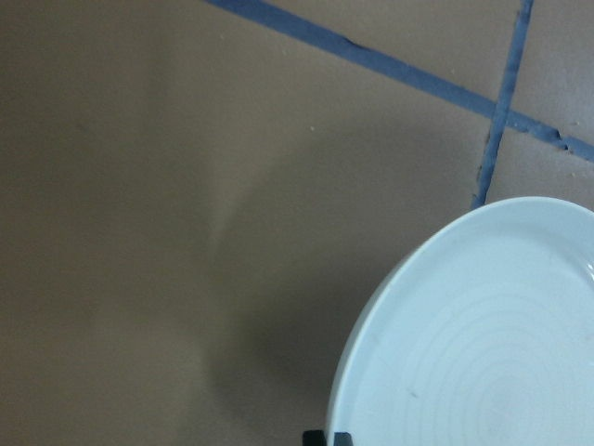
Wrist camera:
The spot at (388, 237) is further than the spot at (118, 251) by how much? Close to 0.048 metres.
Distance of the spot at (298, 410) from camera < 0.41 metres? yes
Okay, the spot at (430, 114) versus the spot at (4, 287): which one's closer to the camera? That would be the spot at (4, 287).
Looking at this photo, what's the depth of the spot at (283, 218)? It's 0.197 metres away.
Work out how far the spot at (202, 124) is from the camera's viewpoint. Roughly 0.178 metres from the viewpoint.
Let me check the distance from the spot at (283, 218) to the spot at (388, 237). Straight line: 0.058 metres.
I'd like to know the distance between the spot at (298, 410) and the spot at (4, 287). It's about 0.138 metres.
